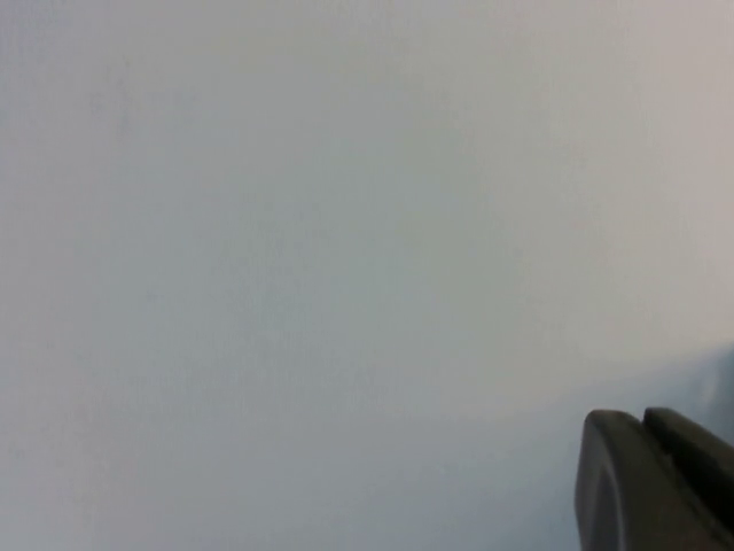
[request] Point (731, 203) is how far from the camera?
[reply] Roughly 23.9 cm
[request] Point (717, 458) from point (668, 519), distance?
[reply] Roughly 1.9 cm
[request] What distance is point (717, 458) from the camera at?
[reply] Roughly 9.1 cm
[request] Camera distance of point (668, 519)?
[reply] Roughly 7.7 cm
